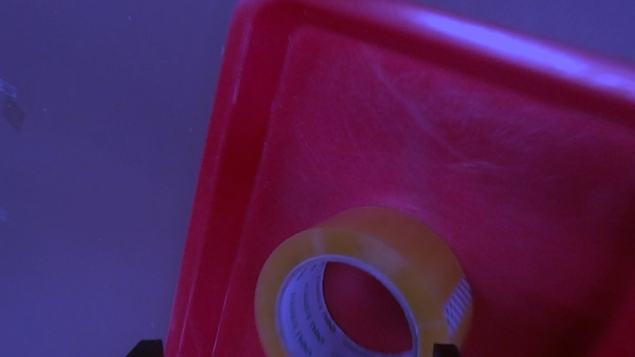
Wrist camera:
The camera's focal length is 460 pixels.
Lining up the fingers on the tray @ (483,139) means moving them 3.5 in to the right and 3.0 in up.
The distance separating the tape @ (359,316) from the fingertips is 5.0 in.
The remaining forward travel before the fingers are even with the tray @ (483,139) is 3.0 in.
